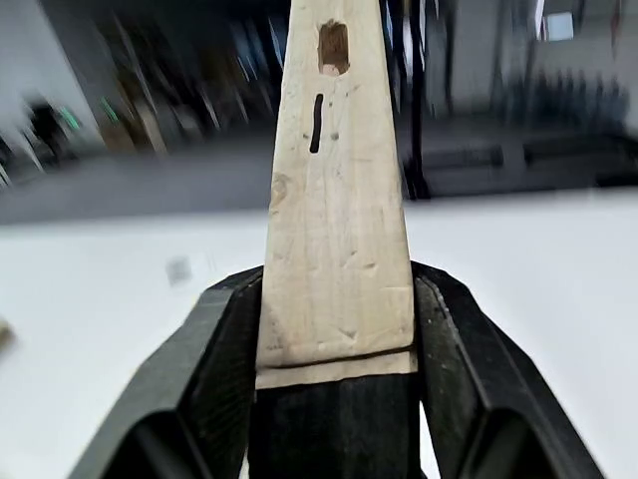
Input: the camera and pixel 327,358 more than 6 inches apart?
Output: no
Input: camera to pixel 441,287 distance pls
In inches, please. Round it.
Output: The depth is 3 inches.
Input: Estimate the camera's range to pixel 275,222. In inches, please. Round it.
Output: Looks like 3 inches.
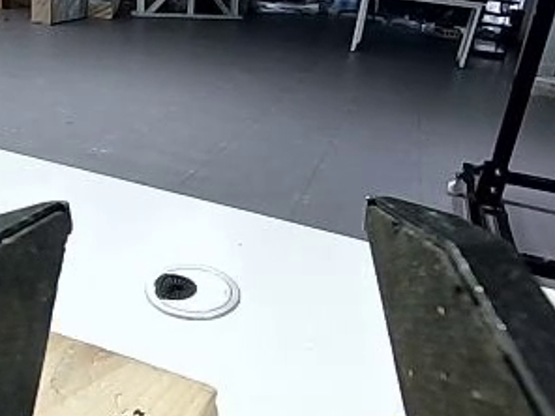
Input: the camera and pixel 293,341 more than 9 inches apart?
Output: yes
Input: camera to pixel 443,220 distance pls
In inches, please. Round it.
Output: The depth is 3 inches.
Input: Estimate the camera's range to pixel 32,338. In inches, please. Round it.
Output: Looks like 3 inches.
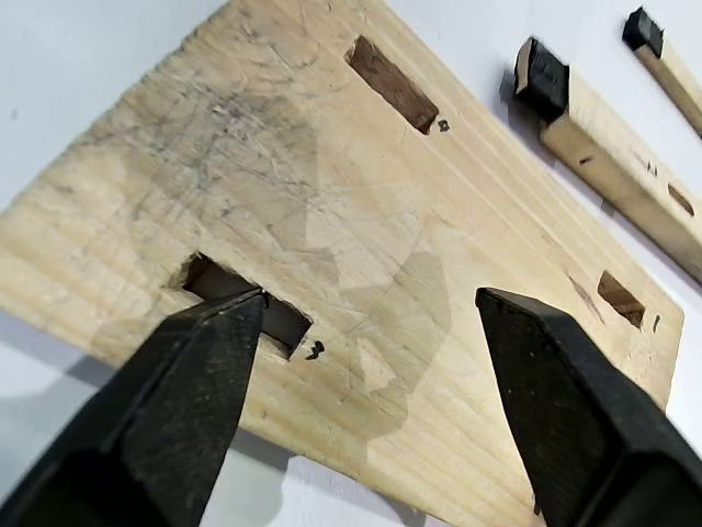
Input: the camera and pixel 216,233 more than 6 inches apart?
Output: no
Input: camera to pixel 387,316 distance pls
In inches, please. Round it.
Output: The depth is 4 inches.
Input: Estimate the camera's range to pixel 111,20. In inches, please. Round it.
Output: Looks like 4 inches.
